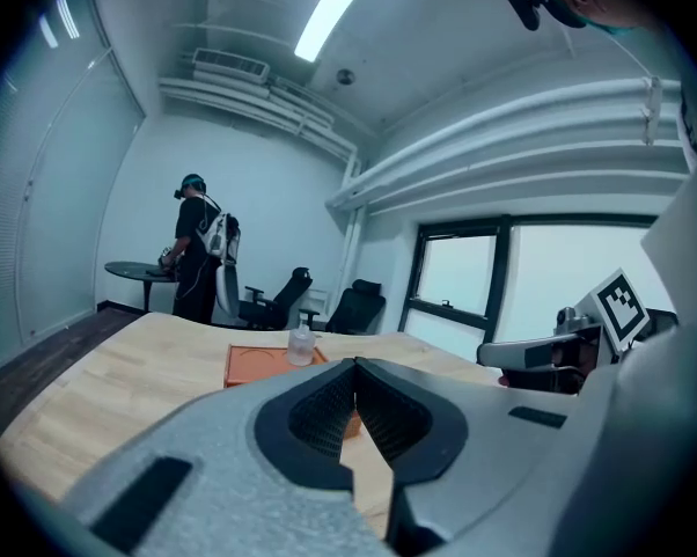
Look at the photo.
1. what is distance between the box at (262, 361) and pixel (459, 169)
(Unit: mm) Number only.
1650
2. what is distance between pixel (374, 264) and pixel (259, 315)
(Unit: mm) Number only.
1370
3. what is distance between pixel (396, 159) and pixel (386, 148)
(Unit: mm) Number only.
1277
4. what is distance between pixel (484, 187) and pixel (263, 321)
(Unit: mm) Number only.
2304
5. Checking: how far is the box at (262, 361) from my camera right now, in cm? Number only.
35.8
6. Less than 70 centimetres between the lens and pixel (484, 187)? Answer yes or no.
no
